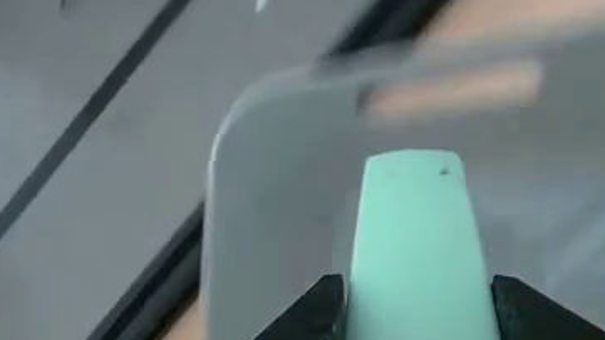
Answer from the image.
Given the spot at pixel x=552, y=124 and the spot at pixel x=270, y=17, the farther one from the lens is the spot at pixel x=270, y=17.
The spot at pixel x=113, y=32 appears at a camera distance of 171 centimeters.
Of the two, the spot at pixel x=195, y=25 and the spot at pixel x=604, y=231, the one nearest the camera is the spot at pixel x=604, y=231.
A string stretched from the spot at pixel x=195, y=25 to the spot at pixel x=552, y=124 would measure 149 centimeters.
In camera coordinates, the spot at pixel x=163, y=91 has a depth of 156 centimeters.
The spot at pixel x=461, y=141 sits 19 centimeters from the camera.
